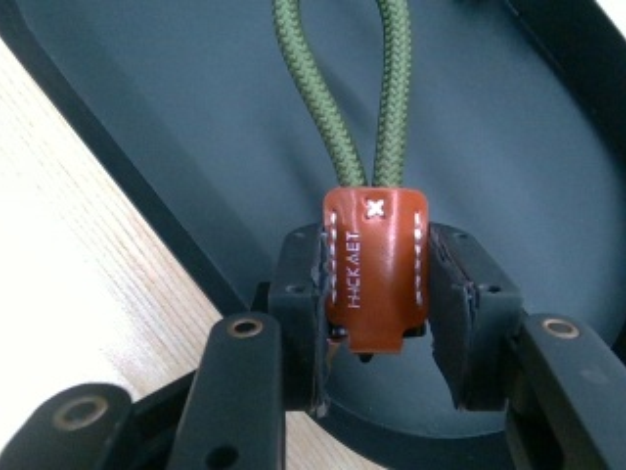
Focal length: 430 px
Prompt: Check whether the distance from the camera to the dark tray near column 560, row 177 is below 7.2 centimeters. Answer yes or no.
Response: No

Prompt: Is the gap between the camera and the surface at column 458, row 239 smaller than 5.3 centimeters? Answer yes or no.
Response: No

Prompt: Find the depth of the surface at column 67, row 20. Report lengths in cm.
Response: 16.2 centimeters

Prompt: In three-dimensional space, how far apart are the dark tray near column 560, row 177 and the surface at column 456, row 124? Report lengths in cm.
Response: 4.5 centimeters

